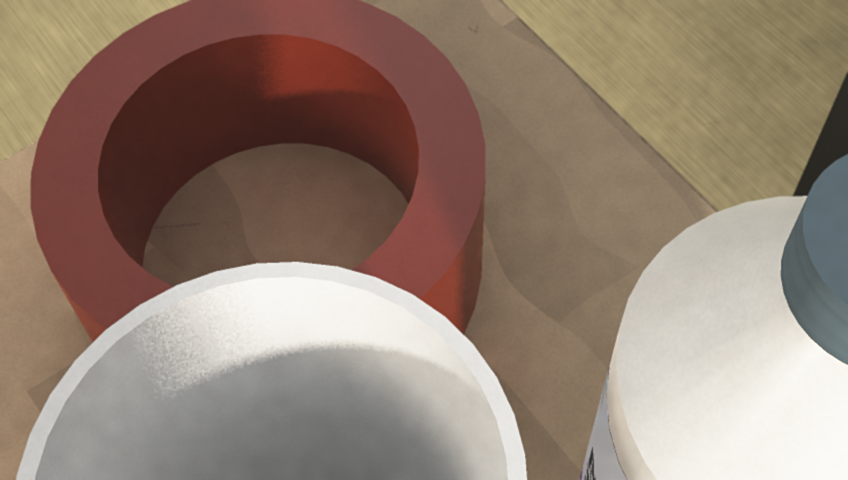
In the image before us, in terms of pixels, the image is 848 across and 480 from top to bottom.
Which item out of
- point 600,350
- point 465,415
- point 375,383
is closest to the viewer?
point 465,415

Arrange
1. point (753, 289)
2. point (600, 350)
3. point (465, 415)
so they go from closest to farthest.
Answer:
point (753, 289)
point (465, 415)
point (600, 350)

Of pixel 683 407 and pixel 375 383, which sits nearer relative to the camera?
pixel 683 407

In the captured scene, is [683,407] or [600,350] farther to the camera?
[600,350]

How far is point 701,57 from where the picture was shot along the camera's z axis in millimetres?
1156

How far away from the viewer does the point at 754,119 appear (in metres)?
1.119

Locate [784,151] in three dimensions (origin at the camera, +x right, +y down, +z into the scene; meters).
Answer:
(0.321, -0.079, 1.100)

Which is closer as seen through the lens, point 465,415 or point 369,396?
point 465,415

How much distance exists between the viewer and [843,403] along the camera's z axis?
0.572 ft

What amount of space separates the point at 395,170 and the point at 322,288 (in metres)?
0.125

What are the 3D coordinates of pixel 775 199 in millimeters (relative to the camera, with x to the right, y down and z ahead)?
(62, -7, 217)

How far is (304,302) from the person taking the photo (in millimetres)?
220

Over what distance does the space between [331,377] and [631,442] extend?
0.065 meters

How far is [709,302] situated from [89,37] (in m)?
1.076

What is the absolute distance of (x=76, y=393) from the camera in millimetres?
205

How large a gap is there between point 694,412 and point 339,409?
8.4 cm

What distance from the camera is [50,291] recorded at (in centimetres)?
33.0

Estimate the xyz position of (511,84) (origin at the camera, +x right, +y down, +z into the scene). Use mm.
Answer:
(26, -46, 362)

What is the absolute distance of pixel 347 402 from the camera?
0.246 m

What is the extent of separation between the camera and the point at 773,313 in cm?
18.0

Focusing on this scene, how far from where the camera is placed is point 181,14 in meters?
0.315

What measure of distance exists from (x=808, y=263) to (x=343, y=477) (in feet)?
0.455

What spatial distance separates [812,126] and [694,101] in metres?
0.107
